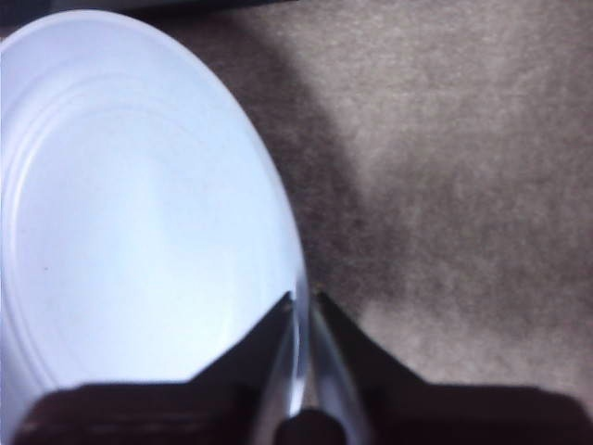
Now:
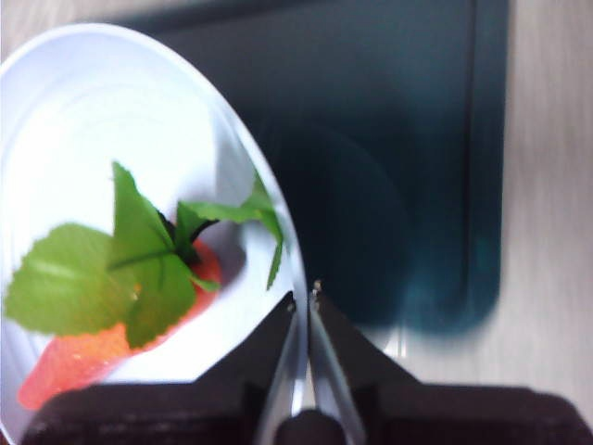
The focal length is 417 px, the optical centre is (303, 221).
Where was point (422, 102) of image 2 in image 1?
out of view
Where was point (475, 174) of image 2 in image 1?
out of view
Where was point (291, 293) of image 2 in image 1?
on the gripper
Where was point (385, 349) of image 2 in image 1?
[349, 46]
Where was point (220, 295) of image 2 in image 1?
out of view
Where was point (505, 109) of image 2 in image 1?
out of view
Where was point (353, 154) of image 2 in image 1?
out of view
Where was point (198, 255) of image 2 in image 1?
out of view
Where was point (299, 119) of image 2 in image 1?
out of view
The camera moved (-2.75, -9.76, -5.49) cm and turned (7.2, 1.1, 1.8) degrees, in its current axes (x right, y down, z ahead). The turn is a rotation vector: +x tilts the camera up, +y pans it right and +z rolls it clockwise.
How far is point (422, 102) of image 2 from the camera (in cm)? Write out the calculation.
In image 1: out of view, so can't triangulate
Estimated depth ~ 18.1 cm
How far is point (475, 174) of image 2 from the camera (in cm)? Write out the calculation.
In image 1: out of view, so can't triangulate
Estimated depth ~ 17.1 cm
